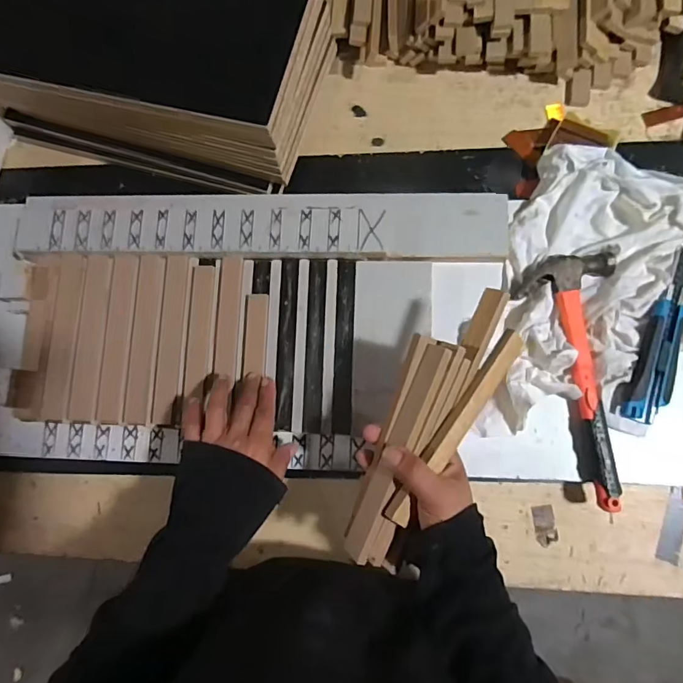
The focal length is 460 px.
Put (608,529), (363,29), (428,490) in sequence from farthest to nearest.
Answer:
1. (363,29)
2. (608,529)
3. (428,490)

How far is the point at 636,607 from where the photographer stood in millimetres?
1139

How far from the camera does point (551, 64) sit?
0.519 metres

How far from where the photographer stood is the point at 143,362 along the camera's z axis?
1.612ft

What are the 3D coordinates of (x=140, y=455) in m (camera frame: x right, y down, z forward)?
(-0.218, 0.124, 0.496)

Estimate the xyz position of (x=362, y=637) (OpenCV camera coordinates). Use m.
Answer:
(0.015, 0.207, 0.321)

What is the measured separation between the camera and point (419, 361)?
0.379 m

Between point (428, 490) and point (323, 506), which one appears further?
point (323, 506)

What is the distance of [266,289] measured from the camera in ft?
1.635

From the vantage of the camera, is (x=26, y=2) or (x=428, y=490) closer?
(x=428, y=490)

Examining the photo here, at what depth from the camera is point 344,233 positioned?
47.9 cm

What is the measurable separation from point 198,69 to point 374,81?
0.691 feet

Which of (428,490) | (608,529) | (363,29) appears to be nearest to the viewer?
(428,490)

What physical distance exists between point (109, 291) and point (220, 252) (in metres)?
0.133

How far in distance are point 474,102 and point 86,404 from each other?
0.566 meters

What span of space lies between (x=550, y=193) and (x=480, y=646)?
42.8 centimetres

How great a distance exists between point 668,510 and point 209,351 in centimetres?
50.1

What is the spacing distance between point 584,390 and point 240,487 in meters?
0.341

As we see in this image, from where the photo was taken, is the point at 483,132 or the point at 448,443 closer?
the point at 448,443

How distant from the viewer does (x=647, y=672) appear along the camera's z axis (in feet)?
3.707

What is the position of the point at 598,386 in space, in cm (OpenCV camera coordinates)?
(25.5, 4.4, 45.4)

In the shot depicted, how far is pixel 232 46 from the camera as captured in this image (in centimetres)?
48.8

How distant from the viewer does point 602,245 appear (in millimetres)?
474
